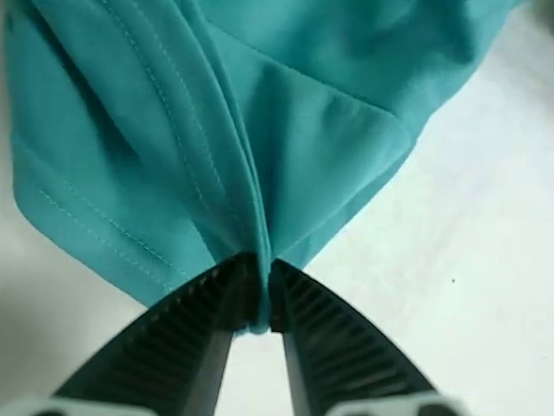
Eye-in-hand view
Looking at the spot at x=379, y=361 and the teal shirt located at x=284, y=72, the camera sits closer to the spot at x=379, y=361.
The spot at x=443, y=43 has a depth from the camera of 15.0 centimetres.
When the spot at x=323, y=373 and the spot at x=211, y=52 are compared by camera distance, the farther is the spot at x=211, y=52.
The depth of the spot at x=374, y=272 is 17.8 centimetres.
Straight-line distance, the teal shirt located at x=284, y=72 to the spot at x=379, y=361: 9.3 centimetres.
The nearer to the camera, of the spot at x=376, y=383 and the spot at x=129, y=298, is the spot at x=376, y=383.
